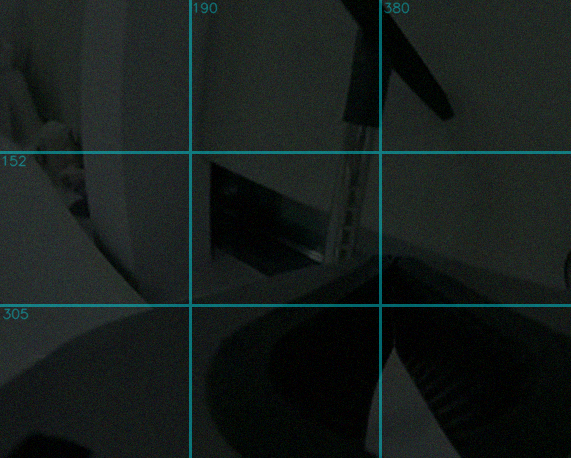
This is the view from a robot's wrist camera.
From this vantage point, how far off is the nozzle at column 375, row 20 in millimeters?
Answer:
239 mm
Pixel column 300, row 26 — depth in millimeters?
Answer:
438 mm
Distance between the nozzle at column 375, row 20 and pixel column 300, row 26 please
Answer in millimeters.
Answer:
243 mm
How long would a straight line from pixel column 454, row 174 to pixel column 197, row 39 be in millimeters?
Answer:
518 mm
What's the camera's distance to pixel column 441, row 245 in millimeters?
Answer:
438 mm
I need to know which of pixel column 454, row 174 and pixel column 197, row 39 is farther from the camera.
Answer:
pixel column 197, row 39
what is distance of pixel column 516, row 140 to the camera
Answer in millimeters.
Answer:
316 mm
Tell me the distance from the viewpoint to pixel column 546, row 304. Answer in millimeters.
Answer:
62 mm
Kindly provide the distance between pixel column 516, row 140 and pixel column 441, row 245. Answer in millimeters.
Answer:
184 mm
